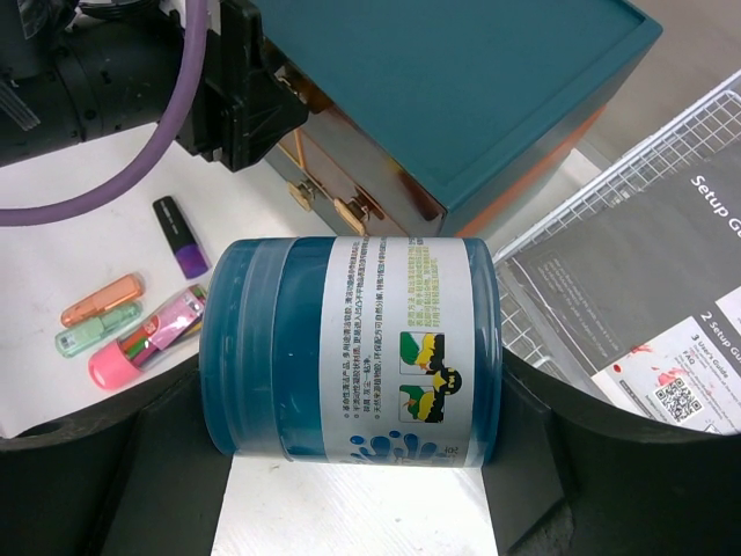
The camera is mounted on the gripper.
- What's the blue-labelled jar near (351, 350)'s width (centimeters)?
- ~6.7 cm
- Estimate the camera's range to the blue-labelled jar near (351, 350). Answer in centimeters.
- ~9.8 cm
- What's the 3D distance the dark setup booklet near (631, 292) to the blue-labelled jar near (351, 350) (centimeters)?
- ~24.6 cm
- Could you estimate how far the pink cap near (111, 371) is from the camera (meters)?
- ~0.429 m
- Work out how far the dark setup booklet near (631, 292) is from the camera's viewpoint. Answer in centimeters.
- ~28.0 cm
